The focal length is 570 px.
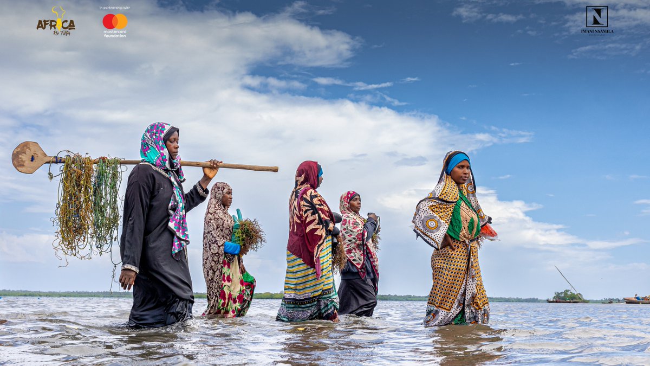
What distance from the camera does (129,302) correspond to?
61.0 feet

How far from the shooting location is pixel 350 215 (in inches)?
365

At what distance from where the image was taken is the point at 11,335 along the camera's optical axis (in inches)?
199

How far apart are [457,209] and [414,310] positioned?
8.11 m

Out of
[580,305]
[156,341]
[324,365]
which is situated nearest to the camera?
[324,365]

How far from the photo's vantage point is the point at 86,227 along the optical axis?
636 cm

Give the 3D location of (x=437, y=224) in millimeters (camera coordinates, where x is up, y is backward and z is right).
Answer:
(-483, -6609, 1308)

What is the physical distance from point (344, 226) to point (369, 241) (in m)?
0.51

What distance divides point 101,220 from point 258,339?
2363 mm

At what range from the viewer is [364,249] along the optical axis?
913 cm

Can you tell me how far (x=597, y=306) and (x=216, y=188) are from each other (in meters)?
25.2

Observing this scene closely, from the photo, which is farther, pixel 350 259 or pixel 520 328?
pixel 350 259

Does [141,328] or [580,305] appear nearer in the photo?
[141,328]

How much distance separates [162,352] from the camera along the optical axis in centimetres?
416

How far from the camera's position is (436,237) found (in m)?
6.57

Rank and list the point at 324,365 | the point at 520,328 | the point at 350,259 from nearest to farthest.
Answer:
1. the point at 324,365
2. the point at 520,328
3. the point at 350,259

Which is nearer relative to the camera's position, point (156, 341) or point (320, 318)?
point (156, 341)

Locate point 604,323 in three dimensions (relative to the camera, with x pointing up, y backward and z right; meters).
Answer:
(-2.17, -8.82, 4.32)

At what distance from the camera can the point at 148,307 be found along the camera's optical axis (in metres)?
5.38

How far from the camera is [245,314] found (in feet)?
31.2

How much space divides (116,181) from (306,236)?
246cm

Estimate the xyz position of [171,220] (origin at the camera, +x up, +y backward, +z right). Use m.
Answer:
(-0.36, -5.43, -1.46)

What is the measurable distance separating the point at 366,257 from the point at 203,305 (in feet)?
33.0
